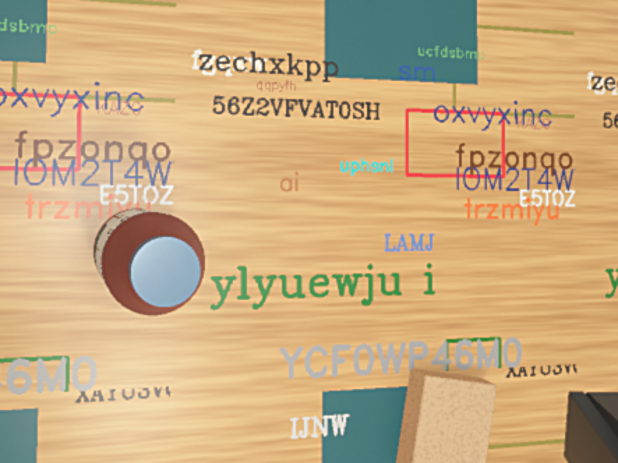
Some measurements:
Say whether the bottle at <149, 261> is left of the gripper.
Yes.
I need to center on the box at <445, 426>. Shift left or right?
Easy: right.
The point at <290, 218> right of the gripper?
Yes.
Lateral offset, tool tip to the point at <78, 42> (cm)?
It comes to 11.2 cm to the left.
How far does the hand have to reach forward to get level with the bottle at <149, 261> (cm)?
20.6 cm or so.
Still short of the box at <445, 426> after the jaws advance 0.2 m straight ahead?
Yes.
